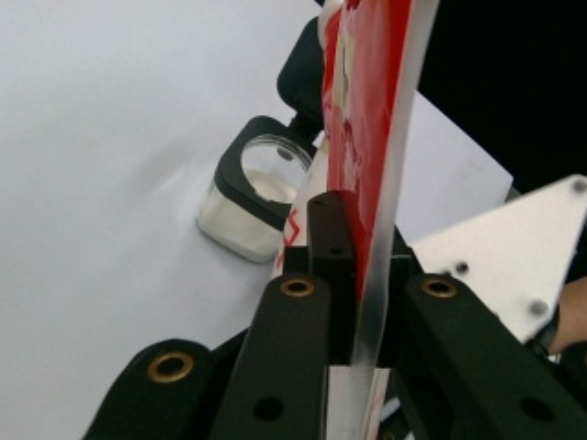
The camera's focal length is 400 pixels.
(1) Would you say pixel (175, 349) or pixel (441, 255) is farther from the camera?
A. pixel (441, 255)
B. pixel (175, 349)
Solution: A.
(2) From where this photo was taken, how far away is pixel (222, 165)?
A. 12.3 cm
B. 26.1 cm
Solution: B.
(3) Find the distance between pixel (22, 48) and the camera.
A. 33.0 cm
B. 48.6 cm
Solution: A.
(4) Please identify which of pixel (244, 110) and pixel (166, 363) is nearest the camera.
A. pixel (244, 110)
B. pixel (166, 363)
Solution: B.
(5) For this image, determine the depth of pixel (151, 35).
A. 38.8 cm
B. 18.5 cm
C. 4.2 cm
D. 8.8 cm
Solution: A.
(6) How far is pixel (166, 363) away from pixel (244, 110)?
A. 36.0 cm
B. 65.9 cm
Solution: A.
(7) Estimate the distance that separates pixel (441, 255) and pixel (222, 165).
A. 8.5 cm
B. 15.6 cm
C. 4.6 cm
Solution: B.
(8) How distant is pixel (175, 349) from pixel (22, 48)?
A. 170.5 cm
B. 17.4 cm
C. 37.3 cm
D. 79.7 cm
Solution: C.
